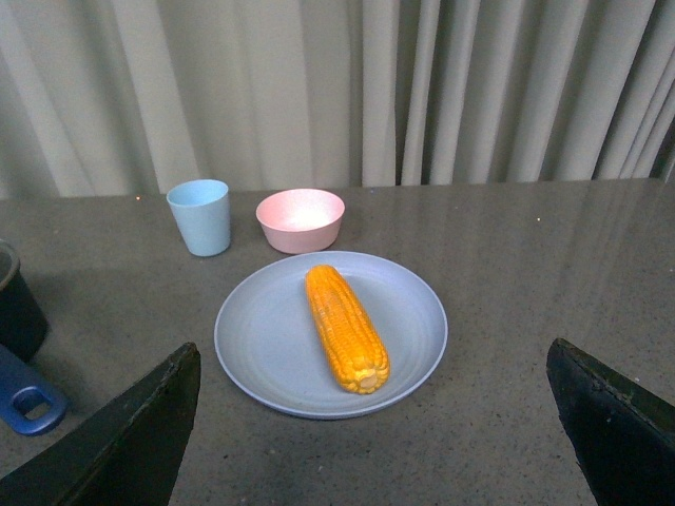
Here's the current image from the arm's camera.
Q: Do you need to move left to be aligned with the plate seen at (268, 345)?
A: yes
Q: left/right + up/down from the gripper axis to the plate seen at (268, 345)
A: left by 7.7 centimetres, down by 21.0 centimetres
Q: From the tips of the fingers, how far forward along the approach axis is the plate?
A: approximately 23.7 centimetres
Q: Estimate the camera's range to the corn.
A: approximately 35.0 centimetres
